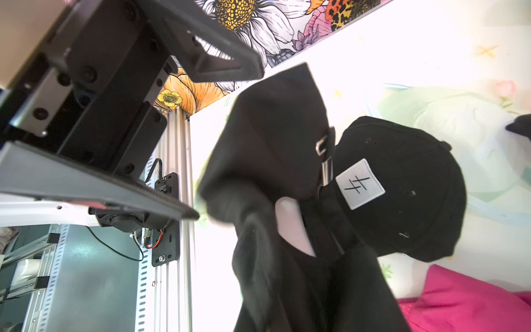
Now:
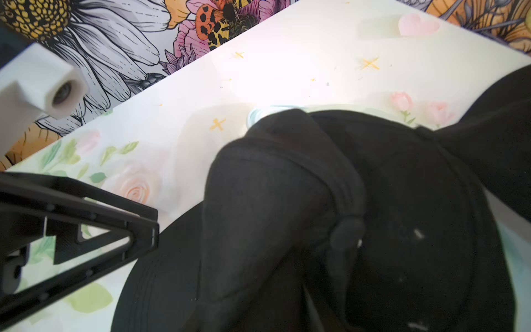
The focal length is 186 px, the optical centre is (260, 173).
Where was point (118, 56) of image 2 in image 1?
[268, 37]
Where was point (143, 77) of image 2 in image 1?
[278, 52]
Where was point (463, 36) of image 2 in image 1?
out of view
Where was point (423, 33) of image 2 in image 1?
out of view
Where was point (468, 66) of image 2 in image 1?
out of view
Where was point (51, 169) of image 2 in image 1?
[223, 111]
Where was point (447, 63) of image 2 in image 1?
out of view
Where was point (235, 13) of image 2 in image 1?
out of view
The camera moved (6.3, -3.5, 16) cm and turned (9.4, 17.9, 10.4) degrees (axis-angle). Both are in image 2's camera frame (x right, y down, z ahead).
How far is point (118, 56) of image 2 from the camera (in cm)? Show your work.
Match in image 1: (268, 37)
Lens distortion: small, but non-square pixels can throw off triangulation
Depth ~ 30.9 cm
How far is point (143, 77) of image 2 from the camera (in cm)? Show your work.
Match in image 1: (278, 52)
Lens distortion: small, but non-square pixels can throw off triangulation
Depth ~ 35.0 cm
